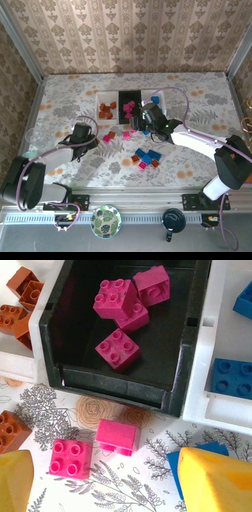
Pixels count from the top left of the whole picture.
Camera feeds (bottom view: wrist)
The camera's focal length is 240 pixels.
<question>from the fingertips, is the black tray at [119, 390] under 2.2 inches away</question>
<answer>No</answer>
